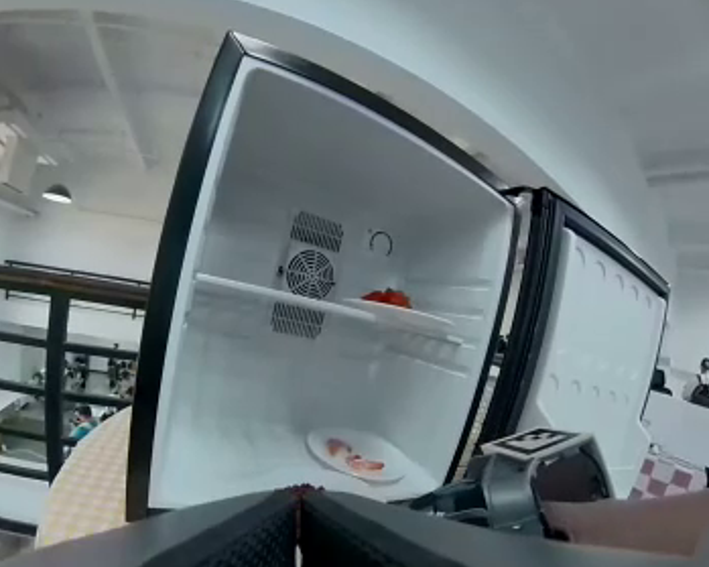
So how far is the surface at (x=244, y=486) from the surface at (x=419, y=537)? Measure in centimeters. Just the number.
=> 28.9
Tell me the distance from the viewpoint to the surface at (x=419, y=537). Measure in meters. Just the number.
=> 0.064
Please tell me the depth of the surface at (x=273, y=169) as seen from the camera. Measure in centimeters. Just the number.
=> 40.1
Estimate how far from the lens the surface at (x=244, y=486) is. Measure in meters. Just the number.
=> 0.270
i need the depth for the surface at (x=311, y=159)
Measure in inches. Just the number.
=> 14.9
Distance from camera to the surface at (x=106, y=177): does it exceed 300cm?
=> Yes
